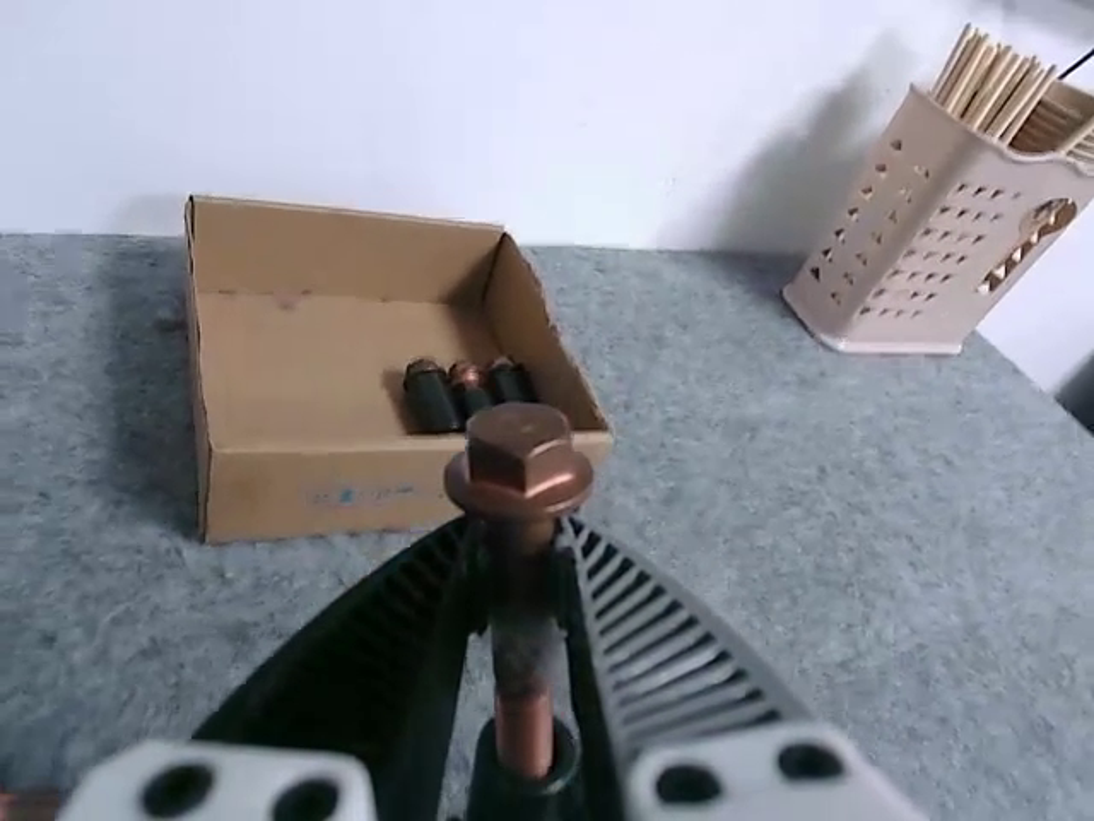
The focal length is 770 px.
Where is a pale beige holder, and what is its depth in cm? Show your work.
Position in the image: (932, 240)
Edges: (870, 351), (1000, 144)
Apparent size = sqrt((1000 - 870)^2 + (351 - 144)^2) = 244 px
Actual size ≈ 15.5 cm
Depth = focal length * actual size / apparent size = 770 * 15.5 / 244 = 48.9 cm
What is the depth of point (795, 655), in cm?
32.8
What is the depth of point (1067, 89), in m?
0.459
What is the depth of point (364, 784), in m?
0.073
